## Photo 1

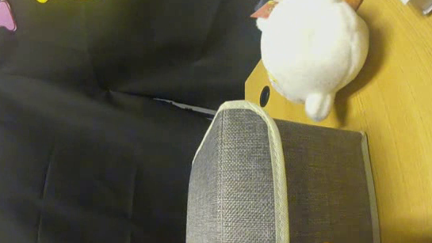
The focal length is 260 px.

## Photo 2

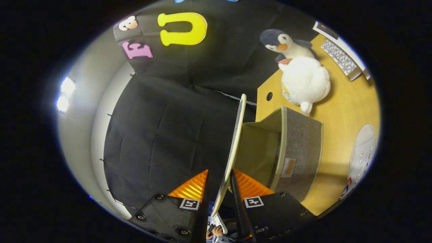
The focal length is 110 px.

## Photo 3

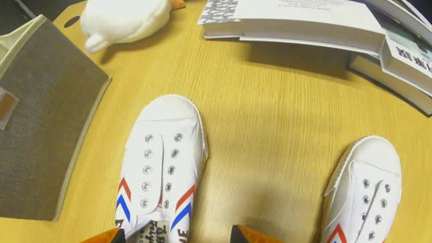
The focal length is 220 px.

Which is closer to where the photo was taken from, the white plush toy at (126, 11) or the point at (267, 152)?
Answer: The point at (267, 152)
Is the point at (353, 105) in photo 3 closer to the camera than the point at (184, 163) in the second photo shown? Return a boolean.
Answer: True
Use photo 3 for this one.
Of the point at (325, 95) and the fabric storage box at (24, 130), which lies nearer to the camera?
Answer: The fabric storage box at (24, 130)
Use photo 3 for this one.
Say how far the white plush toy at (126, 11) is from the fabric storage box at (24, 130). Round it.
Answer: ~0.24 m
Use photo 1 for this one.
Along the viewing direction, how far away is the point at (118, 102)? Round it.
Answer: ~1.08 m
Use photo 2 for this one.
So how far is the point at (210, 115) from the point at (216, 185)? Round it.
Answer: ~0.74 m
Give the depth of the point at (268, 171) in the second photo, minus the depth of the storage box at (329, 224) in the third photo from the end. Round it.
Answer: 0.15 m
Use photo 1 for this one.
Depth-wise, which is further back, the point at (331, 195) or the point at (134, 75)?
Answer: The point at (134, 75)
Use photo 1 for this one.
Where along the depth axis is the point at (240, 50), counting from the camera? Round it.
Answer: ~0.76 m
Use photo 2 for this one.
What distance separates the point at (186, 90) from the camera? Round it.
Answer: ~1.00 m
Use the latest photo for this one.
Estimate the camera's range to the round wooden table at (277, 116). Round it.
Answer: ~0.25 m
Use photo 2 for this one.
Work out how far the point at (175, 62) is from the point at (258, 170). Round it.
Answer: ~0.97 m
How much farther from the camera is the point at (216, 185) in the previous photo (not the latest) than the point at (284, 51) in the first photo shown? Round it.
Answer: 0.59 m
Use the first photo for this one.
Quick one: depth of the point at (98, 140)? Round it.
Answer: ~1.00 m
